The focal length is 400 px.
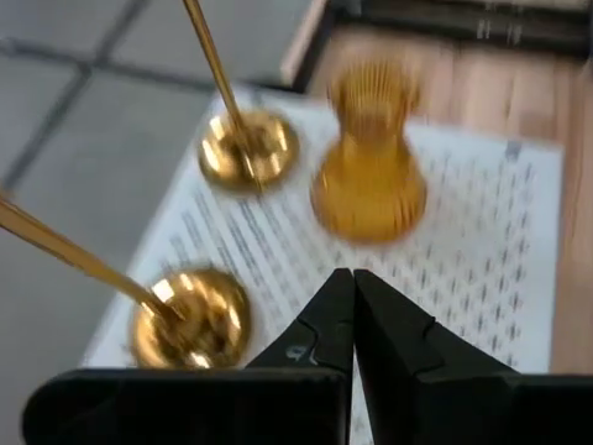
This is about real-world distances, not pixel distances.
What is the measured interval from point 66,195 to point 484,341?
4.871ft

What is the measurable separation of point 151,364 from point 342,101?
15.6cm

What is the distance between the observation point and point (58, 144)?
148.9cm

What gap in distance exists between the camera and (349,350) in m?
0.066

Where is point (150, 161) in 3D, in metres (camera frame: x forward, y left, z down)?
(1.401, 0.502, -0.210)

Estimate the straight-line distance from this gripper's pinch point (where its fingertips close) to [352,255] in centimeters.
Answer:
11.8

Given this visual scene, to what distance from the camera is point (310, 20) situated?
515 mm

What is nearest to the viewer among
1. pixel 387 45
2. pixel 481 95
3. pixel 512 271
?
pixel 512 271

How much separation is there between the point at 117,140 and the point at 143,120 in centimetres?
11.6

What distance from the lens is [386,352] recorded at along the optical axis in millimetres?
71

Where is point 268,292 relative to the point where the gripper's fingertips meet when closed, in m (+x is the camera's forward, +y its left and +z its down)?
(0.113, 0.031, 0.018)

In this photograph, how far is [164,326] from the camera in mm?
201

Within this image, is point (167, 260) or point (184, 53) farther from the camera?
point (184, 53)

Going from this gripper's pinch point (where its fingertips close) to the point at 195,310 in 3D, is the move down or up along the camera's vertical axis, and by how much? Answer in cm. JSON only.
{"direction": "down", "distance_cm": 2.5}

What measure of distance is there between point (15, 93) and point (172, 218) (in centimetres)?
182.4

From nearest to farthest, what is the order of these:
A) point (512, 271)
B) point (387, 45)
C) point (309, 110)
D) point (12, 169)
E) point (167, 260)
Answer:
point (512, 271)
point (167, 260)
point (309, 110)
point (387, 45)
point (12, 169)

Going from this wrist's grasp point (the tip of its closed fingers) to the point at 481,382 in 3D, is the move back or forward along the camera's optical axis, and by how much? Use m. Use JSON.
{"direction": "back", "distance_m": 0.070}

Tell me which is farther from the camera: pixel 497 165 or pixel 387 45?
pixel 387 45

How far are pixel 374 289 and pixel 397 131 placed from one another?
3.62 inches

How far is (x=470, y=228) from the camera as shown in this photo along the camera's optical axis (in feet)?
0.733

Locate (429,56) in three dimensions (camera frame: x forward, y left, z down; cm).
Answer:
(50.6, -17.1, -21.4)

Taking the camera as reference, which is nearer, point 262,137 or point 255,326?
point 255,326

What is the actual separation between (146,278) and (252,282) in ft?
0.205

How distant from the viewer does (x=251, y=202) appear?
248mm

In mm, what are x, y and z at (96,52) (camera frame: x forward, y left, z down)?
(1679, 818, -698)

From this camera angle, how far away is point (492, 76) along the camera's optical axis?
18.84 inches

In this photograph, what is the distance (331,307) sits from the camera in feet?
0.266
